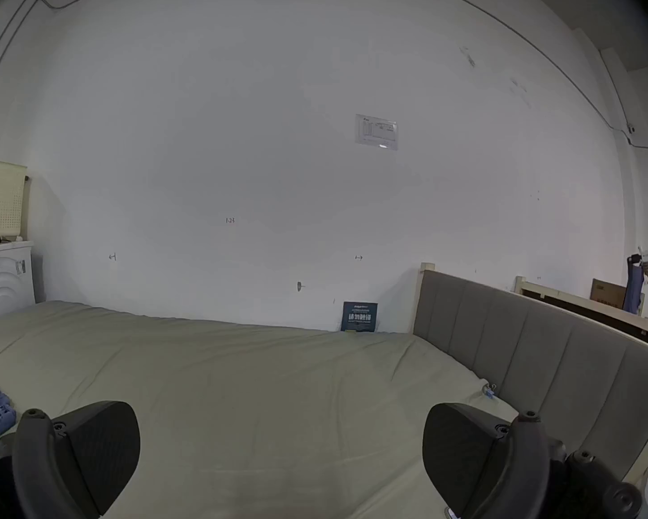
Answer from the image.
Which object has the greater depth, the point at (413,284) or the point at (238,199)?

the point at (413,284)

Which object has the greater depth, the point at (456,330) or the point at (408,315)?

the point at (408,315)

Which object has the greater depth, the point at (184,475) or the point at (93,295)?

the point at (93,295)

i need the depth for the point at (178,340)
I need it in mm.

around 773 millimetres

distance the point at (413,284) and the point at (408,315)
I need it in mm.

around 163 millimetres

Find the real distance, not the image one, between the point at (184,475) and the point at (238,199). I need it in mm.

around 1061 millimetres

